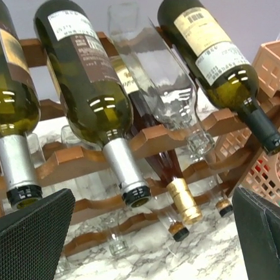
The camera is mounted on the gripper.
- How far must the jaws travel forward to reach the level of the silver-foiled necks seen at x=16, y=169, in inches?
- 3.0 in.
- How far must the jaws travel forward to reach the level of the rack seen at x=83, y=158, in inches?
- 3.9 in.
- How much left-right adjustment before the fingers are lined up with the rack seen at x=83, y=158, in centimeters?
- Something like 7.5 cm to the left.
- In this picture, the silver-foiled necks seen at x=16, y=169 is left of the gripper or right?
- That's left.
